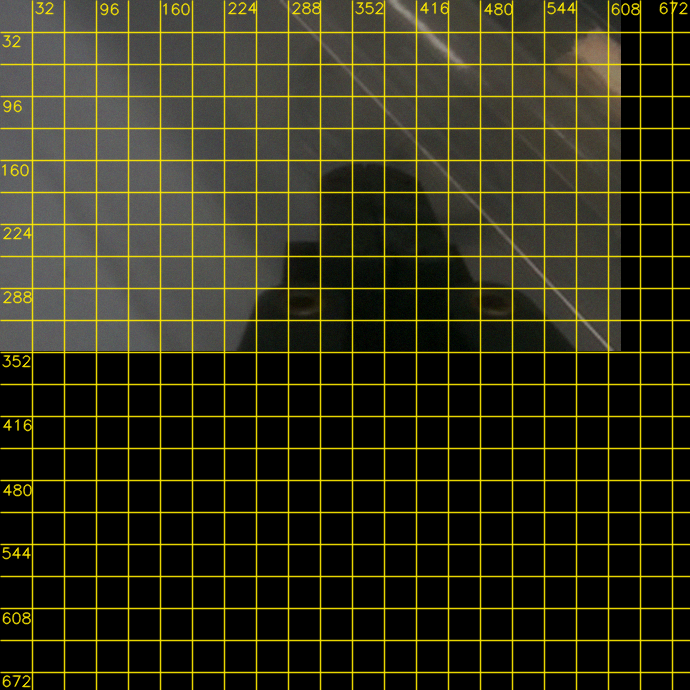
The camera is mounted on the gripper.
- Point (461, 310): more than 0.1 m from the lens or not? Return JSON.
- {"result": false}
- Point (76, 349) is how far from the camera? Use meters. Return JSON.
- {"result_m": 0.14}
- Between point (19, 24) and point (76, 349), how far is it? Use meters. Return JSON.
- {"result_m": 0.11}
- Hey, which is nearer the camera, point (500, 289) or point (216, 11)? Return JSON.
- {"result": "point (500, 289)"}
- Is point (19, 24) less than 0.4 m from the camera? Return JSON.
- {"result": true}
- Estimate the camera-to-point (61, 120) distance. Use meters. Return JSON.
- {"result_m": 0.17}
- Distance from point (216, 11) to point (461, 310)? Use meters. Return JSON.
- {"result_m": 0.16}
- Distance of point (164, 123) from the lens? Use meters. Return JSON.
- {"result_m": 0.17}
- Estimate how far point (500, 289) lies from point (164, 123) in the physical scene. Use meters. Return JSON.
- {"result_m": 0.13}
